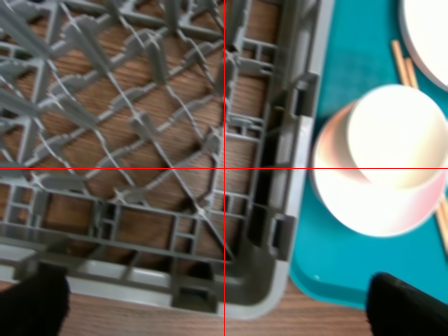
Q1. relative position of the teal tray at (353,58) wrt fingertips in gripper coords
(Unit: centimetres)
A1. 13.6 cm to the right, then 3.9 cm up, then 26.3 cm forward

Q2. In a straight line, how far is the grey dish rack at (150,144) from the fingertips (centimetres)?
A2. 21.7 cm

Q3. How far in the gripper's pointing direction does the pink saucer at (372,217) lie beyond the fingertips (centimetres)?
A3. 15.5 cm

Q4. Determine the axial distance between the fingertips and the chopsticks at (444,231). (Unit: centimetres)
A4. 18.4 cm

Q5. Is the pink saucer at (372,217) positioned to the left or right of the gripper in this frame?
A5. right

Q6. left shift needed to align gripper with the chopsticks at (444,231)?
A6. no

